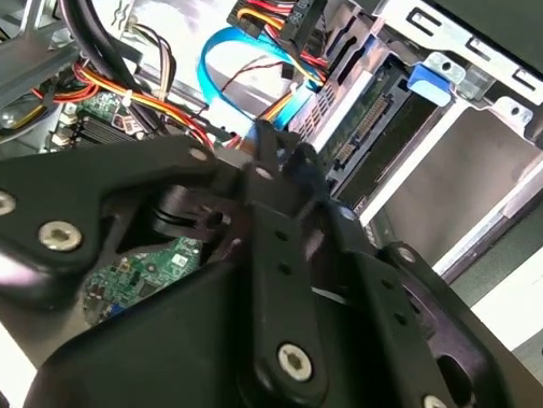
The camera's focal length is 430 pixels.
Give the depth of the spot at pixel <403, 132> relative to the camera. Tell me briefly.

Estimated at 18.6 centimeters.

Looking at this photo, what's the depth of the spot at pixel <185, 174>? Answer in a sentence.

The depth is 10.4 centimeters.

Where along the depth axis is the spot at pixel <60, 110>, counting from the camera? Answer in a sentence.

The camera is 32.6 centimeters from the spot at pixel <60, 110>.

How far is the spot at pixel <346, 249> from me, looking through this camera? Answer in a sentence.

The camera is 11.1 centimeters from the spot at pixel <346, 249>.

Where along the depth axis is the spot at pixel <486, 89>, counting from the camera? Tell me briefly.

Roughly 17.5 centimeters from the viewpoint.

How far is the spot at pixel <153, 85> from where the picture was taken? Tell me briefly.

32.1 centimeters from the camera.

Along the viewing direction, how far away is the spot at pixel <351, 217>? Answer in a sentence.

It's 12.9 centimeters away.

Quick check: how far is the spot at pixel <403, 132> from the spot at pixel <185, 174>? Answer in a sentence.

It's about 11.6 centimeters.

